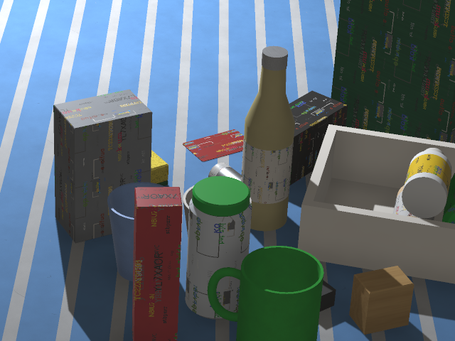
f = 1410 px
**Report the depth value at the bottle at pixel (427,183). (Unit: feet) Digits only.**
5.4

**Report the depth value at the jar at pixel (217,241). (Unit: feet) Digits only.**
5.0

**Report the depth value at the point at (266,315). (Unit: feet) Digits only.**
4.8

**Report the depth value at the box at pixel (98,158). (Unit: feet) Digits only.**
5.4

